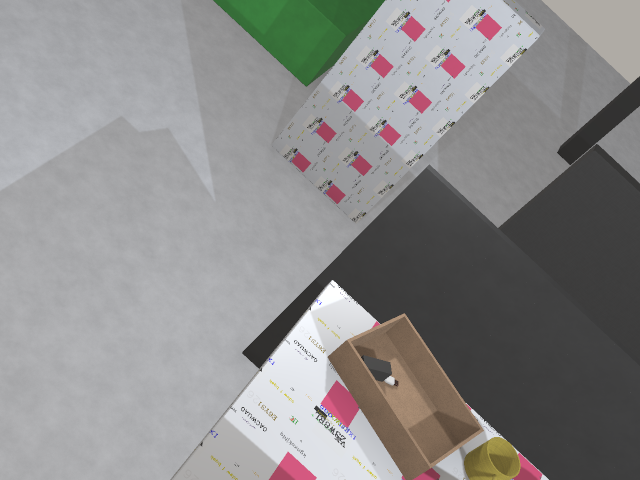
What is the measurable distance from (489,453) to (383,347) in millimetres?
324

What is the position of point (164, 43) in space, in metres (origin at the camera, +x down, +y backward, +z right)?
(-0.750, -3.310, -0.593)

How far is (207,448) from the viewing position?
5.022 feet

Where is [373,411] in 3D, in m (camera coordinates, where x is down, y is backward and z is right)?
(0.348, -1.757, 0.108)

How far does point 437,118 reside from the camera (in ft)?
9.67

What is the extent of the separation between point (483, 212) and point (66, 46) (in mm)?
1896

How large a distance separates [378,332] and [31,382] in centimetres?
94.7

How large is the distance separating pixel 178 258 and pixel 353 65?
0.90m

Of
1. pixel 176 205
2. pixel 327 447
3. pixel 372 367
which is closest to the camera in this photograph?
pixel 327 447

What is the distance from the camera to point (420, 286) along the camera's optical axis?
2236 millimetres

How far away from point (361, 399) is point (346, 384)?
1.78 inches

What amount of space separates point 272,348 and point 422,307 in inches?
21.28

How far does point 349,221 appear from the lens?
10.841ft

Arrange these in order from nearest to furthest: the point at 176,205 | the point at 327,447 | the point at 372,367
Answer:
the point at 327,447, the point at 372,367, the point at 176,205

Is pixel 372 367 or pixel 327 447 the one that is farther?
pixel 372 367

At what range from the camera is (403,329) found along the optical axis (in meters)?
1.91

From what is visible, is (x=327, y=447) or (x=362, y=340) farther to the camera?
(x=362, y=340)

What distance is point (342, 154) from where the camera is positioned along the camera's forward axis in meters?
3.19

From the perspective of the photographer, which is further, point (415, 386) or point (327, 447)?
point (415, 386)

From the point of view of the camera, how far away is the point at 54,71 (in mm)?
2906

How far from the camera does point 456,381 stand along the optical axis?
234.0cm

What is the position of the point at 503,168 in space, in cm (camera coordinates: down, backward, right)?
(-34.4, -417.4, 88.3)

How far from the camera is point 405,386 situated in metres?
1.89
